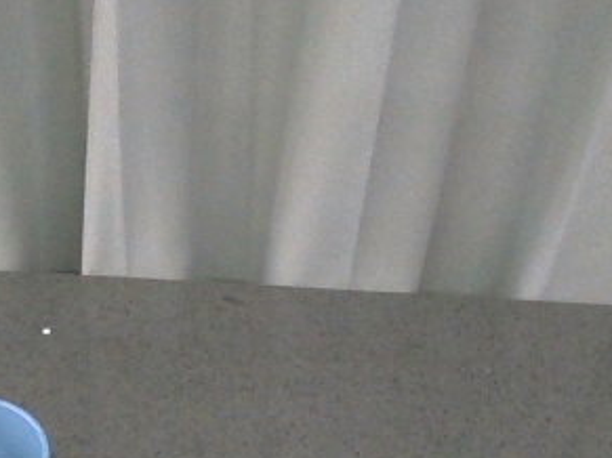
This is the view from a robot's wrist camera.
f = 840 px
For this image, determine the depth of the spot at (598, 152). -> approx. 614 mm
2000 mm — is the spot at (179, 282) closer than that to the camera? (yes/no) -> yes
Distance of the spot at (146, 95) from the lens? -> approx. 577 mm
Depth to the spot at (43, 206), please. -> approx. 653 mm
